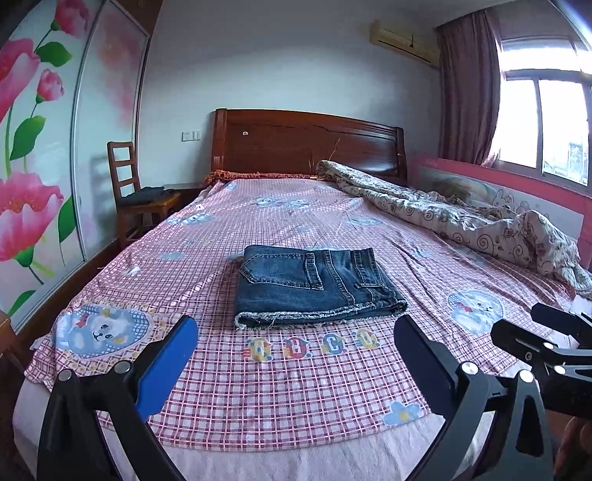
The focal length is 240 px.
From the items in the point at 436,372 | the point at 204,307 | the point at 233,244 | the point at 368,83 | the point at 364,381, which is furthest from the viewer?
the point at 368,83

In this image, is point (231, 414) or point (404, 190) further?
point (404, 190)

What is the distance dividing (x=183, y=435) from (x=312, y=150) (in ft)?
6.687

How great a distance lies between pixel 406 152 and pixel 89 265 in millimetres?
2850

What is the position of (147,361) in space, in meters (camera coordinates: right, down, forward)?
(-0.052, 0.041, 0.063)

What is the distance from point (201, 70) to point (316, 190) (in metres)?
1.566

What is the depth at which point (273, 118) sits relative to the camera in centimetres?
182.2

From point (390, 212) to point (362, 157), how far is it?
117.2 centimetres

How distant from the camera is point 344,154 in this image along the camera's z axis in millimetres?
1997

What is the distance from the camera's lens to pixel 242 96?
5.768 feet

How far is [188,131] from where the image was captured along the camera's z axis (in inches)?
69.56

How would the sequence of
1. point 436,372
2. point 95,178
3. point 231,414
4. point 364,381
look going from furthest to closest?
point 95,178
point 364,381
point 231,414
point 436,372

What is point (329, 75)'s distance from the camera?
5.937ft

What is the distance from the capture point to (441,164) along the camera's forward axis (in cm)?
160.7

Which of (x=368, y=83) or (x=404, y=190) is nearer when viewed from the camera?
(x=404, y=190)

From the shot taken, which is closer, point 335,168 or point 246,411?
point 246,411

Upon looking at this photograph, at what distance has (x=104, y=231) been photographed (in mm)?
1305

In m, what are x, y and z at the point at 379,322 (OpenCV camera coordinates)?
(0.125, 0.121, 0.326)

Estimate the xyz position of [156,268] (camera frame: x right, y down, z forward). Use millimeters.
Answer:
(-284, 55, 425)

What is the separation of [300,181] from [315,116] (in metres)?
0.836

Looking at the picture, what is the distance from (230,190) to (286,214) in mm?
538

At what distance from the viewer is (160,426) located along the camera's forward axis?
0.145m

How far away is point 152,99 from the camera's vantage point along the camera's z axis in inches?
62.29
